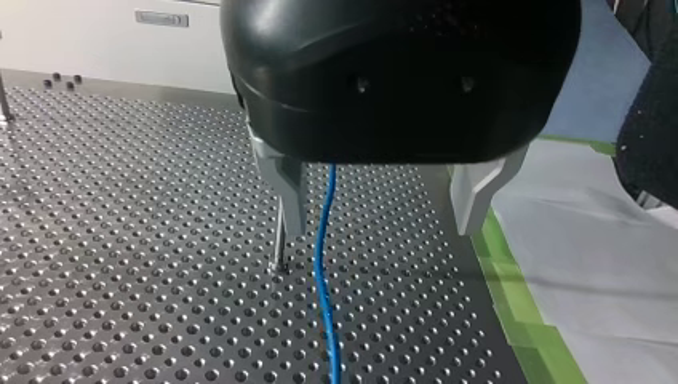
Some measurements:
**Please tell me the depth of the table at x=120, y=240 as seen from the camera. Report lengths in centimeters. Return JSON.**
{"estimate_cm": 44.2}

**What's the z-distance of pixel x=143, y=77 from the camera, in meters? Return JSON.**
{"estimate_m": 1.169}

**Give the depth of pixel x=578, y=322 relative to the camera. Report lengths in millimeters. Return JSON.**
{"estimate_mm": 441}

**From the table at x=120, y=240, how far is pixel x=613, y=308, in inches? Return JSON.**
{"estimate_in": 18.4}

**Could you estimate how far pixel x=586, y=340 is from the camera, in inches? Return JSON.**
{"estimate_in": 16.7}

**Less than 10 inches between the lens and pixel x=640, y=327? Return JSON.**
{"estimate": false}

